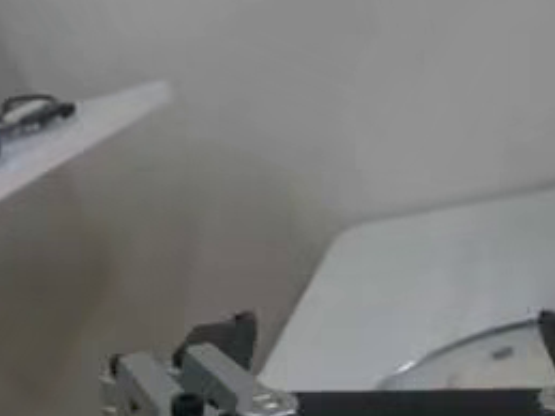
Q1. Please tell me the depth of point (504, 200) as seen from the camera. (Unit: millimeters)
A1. 672 millimeters

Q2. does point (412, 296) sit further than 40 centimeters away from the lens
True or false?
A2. true

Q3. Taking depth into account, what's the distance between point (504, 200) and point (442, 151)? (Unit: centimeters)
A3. 7.8 centimeters

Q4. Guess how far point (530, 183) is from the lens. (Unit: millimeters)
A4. 671 millimeters

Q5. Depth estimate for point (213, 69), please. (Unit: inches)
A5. 29.1 inches

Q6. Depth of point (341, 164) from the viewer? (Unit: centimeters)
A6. 73.0 centimeters

